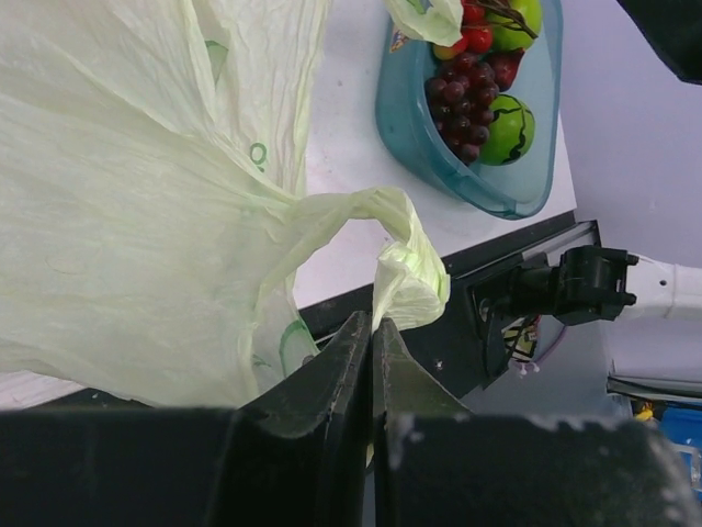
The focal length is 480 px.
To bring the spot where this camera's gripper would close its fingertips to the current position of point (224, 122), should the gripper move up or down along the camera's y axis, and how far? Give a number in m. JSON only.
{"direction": "up", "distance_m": 0.079}

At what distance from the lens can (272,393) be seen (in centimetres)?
8.6

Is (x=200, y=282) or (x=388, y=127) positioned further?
(x=388, y=127)

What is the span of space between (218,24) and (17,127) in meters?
0.09

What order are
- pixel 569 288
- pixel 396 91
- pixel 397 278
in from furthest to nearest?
pixel 569 288 > pixel 396 91 > pixel 397 278

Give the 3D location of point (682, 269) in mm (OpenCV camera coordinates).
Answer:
(356, 6, 478)

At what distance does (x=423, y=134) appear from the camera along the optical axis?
41.0 cm

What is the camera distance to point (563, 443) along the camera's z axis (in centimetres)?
3.0

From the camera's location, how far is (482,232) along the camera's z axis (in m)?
0.59

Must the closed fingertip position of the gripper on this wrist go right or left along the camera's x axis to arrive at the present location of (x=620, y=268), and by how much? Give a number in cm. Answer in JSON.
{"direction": "right", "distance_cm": 28.9}

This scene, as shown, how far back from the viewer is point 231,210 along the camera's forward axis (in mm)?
215

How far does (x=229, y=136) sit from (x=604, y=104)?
753mm

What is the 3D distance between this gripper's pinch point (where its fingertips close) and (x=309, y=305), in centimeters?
27.1

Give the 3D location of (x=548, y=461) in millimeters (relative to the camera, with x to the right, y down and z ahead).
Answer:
(13, 13, 29)

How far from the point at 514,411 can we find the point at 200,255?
1.724 ft

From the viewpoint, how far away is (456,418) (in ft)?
0.11

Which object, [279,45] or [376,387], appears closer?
[376,387]

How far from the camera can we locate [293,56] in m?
0.22

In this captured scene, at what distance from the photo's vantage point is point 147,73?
0.20 metres

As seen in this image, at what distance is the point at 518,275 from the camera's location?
23.52 inches

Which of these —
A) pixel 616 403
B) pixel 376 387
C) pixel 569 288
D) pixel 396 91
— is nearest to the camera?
pixel 376 387

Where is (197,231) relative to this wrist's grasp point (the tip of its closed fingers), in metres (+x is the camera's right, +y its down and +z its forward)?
(-0.074, -0.033, 0.066)

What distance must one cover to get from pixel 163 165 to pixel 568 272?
46.0cm

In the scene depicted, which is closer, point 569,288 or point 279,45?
point 279,45

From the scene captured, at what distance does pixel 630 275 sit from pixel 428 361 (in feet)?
0.79

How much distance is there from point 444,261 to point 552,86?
0.28m

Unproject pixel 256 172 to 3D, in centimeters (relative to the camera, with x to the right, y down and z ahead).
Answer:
(-4.1, -4.0, 21.2)
